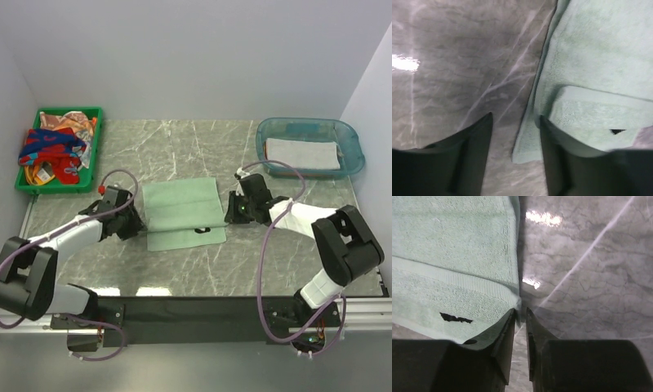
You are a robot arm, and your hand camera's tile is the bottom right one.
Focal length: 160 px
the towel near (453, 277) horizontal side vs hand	Left
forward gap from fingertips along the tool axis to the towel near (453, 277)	0.038 metres
